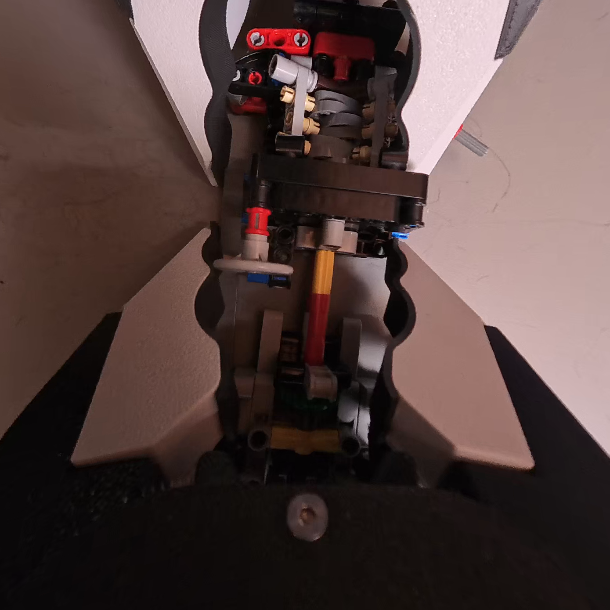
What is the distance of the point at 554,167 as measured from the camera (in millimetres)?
156

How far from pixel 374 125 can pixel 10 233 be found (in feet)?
0.499

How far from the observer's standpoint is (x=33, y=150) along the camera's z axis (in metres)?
0.144

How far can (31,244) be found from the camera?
0.480ft

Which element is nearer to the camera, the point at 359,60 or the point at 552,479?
the point at 552,479

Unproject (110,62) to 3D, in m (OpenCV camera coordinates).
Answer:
(-0.084, -0.106, 0.143)

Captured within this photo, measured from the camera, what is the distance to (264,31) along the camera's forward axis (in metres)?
0.118

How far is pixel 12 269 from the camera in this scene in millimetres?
147

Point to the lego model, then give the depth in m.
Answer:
[326, 189], 0.103 m

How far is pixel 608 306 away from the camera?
0.161 meters

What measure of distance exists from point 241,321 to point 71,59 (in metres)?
0.134

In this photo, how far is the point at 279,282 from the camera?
13.1 centimetres

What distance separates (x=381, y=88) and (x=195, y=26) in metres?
0.064

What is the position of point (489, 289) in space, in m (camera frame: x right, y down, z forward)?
(0.084, -0.009, 0.158)

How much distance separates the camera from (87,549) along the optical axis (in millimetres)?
50

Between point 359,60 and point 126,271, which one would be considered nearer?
point 359,60

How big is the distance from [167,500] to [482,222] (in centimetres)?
15.7

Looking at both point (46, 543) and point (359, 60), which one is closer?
point (46, 543)
